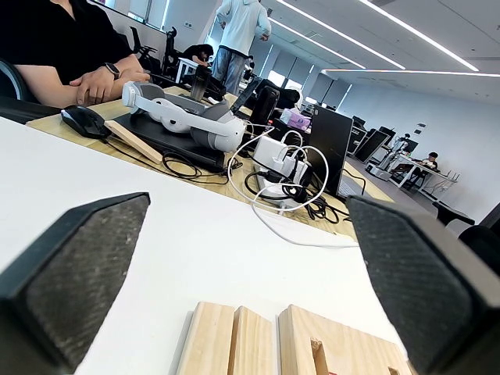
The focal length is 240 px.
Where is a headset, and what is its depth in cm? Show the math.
Location: (216, 129)
Edges: (123, 102), (244, 130)
Size in the image = sqrt((244 - 123)^2 + (130 - 102)^2) = 124 px
Physical size ≈ 28.9 cm
Depth = focal length * physical size / size in the image = 240 * 28.9 / 124 = 55.9 cm
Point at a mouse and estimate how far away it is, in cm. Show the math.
Location: (82, 119)
Edges: (67, 107), (106, 137)
Size in the image = sqrt((106 - 67)^2 + (137 - 107)^2) = 49 px
Physical size ≈ 10.1 cm
Depth = focal length * physical size / size in the image = 240 * 10.1 / 49 = 49.5 cm
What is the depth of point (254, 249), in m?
0.367
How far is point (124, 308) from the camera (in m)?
0.218
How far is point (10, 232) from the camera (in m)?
0.236
